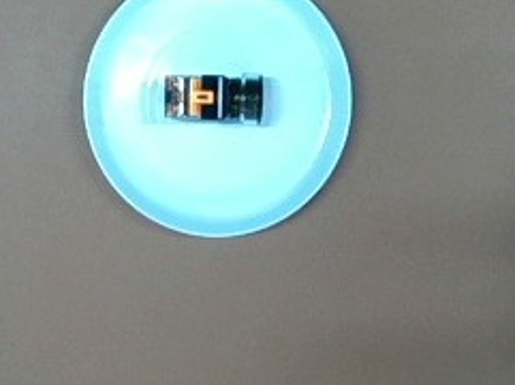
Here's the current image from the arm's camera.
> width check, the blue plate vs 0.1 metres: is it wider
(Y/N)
Y
